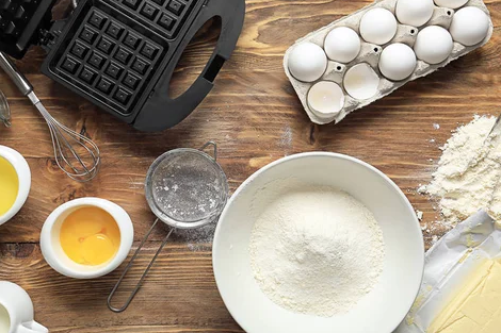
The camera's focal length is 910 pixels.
Operator: From where this photo was taken, how far away is the white ceramic bowl at [313, 327]? Answer in centimeters. Return JSON.
Robot: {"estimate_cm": 105.7}
Operator: Tell me the distance from the camera to the metal whisk. Answer in centimeters. Return JSON.
Robot: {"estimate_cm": 111.1}
Operator: Depth of the small metal tea strainer from the viewer? Answer in centimeters. Return JSON.
Robot: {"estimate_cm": 110.7}
Operator: Looking at this photo, what's the depth of the butter stick? Answer in centimeters. Return JSON.
Robot: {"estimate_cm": 107.3}
Operator: Can you tell how far the egg carton is from the camera? Answer in centimeters. Return JSON.
Robot: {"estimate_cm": 107.2}
Operator: Give me the direct distance from the butter stick at [482, 315] to the white ceramic bowl at [313, 327]. Answer in centimeters. Return JSON.
Robot: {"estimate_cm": 20.1}
Operator: depth of the spot at [415, 92]
Answer in centimeters. Return JSON.
Robot: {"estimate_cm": 111.1}
